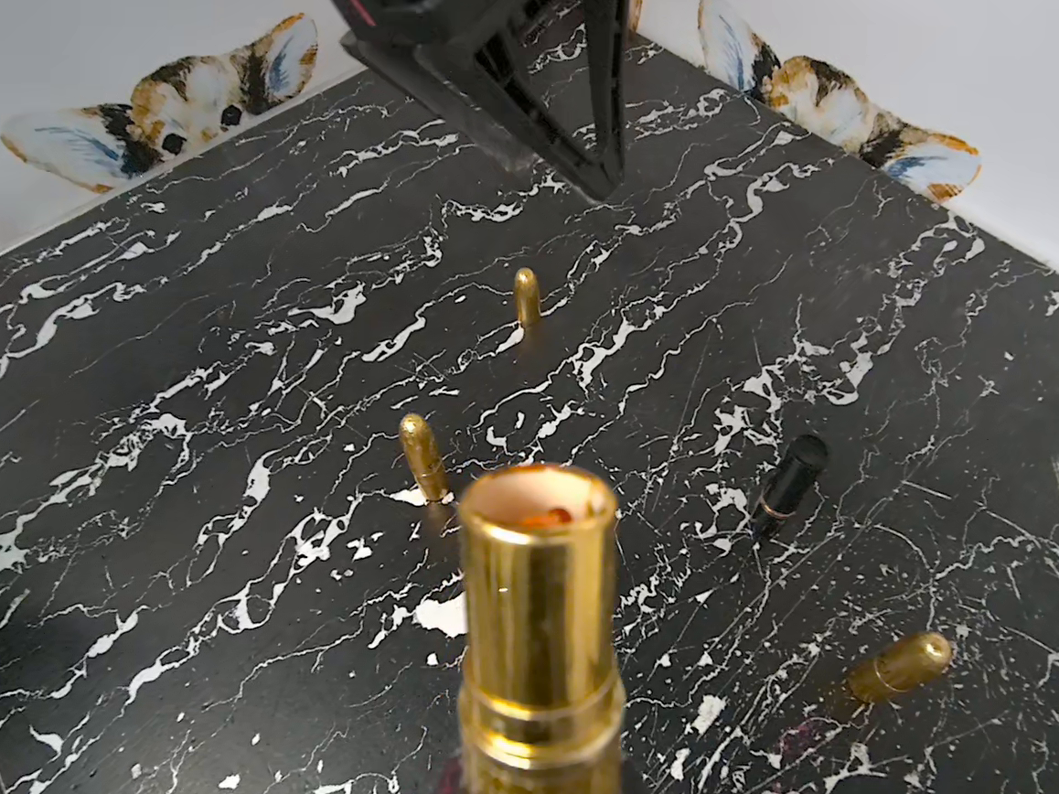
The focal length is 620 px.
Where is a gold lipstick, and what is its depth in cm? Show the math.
Location: (513, 765)
Opposite edges: (461, 721), (620, 720)
Size in pixels = √((620 - 461)² + (721 - 720)²) = 159 px
Actual size ≈ 1.8 cm
Depth = focal length · actual size / size in pixels = 620 · 1.8 / 159 = 7.0 cm
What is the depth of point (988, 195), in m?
0.50
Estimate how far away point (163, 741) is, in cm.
31.5
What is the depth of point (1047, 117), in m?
0.44
